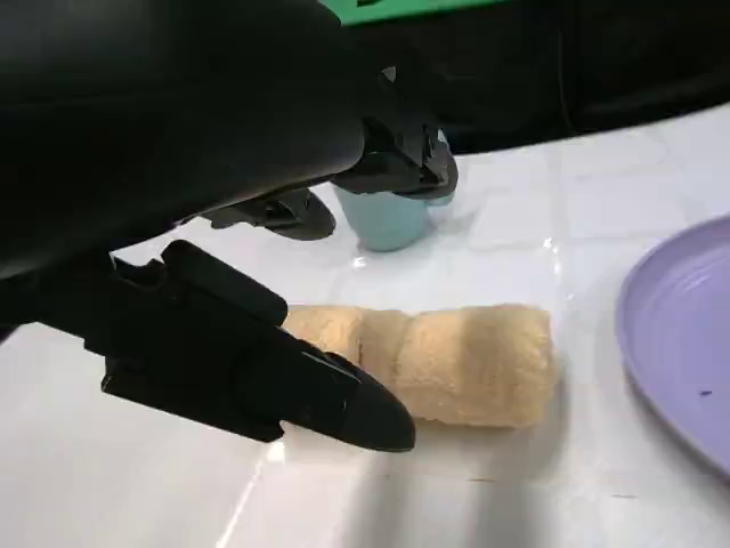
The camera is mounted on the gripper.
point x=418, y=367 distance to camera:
20.8 cm
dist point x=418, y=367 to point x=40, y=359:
45.3 cm
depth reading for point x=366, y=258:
40.9 cm
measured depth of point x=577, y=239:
33.2 cm
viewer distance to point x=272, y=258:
47.0 cm
